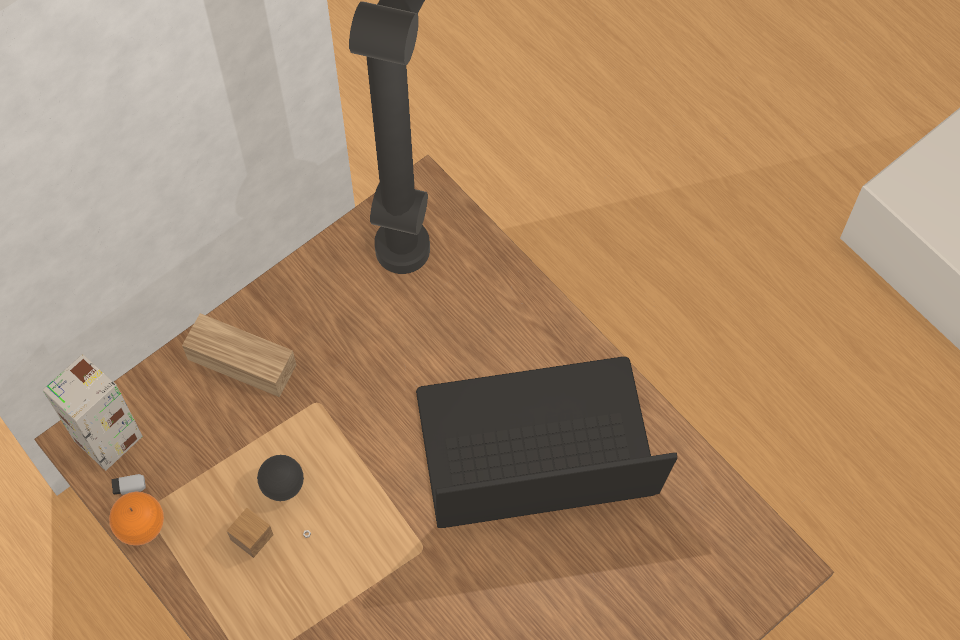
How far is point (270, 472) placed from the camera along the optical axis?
90.75 inches

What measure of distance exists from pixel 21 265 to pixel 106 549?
0.83 meters

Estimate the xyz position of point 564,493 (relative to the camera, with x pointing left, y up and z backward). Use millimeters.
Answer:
(-118, -242, -2254)

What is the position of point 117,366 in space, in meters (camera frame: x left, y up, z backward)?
(0.669, -0.086, -2.988)

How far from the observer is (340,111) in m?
2.87

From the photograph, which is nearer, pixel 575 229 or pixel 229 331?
pixel 229 331

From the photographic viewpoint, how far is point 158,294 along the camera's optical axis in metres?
2.90

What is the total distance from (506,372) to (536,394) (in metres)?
0.06

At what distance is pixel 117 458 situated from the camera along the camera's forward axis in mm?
2378

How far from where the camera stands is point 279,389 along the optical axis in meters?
2.41

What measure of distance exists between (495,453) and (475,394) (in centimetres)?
9.9

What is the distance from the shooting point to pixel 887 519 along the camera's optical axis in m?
3.19

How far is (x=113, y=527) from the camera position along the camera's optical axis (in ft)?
7.49

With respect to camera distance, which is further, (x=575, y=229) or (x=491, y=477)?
(x=575, y=229)

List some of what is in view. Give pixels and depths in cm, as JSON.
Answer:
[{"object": "ball", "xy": [280, 477], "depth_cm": 230.2}, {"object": "block", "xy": [239, 355], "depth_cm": 239.7}]

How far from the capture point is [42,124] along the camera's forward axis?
230.4cm

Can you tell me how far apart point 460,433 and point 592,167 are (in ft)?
4.20

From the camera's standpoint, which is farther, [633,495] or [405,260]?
[405,260]
